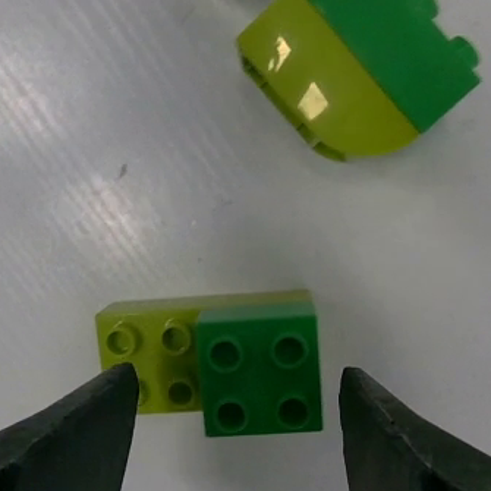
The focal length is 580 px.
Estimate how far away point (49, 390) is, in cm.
19.2
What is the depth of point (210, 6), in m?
0.165
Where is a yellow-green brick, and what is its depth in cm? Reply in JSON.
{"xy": [145, 333], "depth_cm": 16.6}
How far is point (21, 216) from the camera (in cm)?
18.0
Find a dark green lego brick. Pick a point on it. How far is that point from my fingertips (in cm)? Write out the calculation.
Where the fingertips would meet: at (235, 379), depth ~ 14.9 cm
Dark green lego brick: at (260, 351), depth ~ 14.6 cm
Forward = object depth - fingertip depth = 14.6 - 14.9 = -0.3 cm
Right of the fingertips ~ 0.6 cm
Down from the fingertips ~ -0.8 cm
Total distance = sqrt(forward**2 + right**2 + down**2) = sqrt((-0.3)**2 + 0.6**2 + (-0.8)**2) = 1.0 cm
